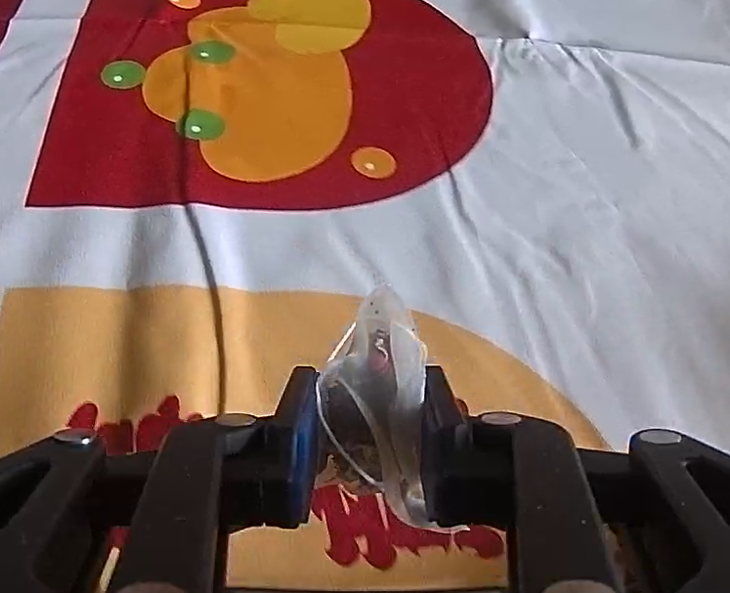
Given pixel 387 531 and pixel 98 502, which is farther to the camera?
pixel 387 531

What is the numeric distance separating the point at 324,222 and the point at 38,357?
0.394ft

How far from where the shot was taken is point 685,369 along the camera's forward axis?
0.264 meters

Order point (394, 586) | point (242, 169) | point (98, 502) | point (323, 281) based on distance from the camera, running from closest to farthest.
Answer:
point (98, 502)
point (394, 586)
point (323, 281)
point (242, 169)

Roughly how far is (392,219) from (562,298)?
74 millimetres

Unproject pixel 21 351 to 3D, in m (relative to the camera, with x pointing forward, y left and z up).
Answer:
(0.223, 0.113, -0.020)

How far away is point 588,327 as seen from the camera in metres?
0.270

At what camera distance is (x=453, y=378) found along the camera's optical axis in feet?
0.809

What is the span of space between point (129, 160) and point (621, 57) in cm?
28.6

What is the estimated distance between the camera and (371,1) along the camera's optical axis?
1.301 feet

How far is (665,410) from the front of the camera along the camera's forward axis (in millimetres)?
250

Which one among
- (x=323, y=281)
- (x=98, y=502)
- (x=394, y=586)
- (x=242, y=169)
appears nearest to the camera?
(x=98, y=502)

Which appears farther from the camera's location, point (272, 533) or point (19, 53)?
point (19, 53)

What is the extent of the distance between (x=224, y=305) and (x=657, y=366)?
6.35 inches

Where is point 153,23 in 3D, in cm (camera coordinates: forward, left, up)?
(34.8, 11.0, 13.9)

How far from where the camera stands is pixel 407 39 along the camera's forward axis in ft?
1.229

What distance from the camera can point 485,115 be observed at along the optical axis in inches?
13.51

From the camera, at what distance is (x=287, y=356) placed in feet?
0.793

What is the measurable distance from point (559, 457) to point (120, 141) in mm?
253

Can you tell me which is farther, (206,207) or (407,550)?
(206,207)

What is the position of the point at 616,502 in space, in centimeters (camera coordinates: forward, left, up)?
(9.3, -3.4, -2.9)

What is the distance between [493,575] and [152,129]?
22.2 centimetres

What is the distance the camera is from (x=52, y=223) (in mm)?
259
